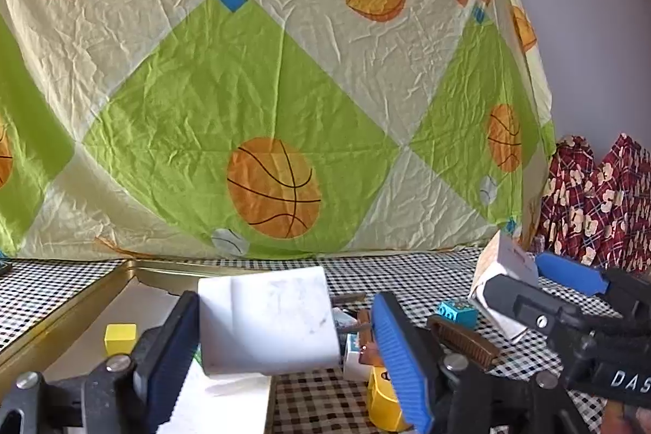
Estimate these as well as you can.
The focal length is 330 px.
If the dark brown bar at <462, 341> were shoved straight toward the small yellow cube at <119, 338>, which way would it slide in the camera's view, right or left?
left
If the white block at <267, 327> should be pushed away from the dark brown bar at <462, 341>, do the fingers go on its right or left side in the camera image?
right
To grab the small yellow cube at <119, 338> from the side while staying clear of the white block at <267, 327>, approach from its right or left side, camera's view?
left
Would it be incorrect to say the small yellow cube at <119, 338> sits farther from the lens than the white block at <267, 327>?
no
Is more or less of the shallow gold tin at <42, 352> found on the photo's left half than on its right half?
more
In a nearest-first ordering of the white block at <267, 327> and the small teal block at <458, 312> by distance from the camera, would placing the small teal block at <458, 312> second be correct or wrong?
correct
